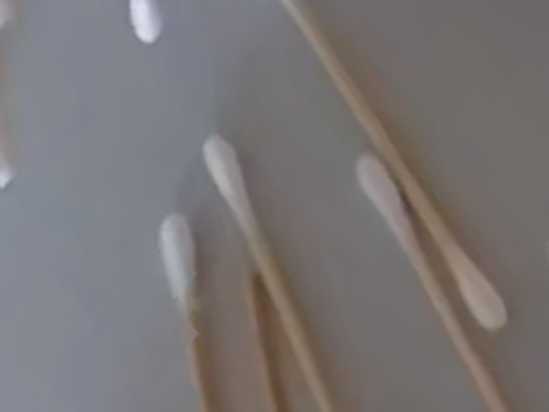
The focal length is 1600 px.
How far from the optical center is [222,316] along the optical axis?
0.236m

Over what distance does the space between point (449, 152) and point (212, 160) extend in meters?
0.036

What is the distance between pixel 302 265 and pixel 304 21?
3.8 cm

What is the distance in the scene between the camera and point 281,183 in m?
0.240

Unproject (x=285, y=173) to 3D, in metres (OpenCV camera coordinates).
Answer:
(0.002, -0.005, 0.240)

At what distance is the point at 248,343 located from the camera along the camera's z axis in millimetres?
235

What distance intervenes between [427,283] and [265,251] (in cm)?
2.4

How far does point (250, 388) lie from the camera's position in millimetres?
233

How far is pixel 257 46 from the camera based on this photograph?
24.4cm

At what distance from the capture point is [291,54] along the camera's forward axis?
24.3 cm

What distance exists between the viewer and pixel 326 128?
0.241 meters

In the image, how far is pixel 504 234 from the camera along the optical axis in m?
0.241

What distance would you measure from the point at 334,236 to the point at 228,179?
18mm

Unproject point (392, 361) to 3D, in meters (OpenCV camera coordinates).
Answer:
(0.017, 0.023, 0.234)

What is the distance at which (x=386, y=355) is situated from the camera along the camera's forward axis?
23.4cm

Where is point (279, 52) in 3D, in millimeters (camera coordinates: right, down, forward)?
(1, -23, 243)

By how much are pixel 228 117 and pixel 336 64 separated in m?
0.019
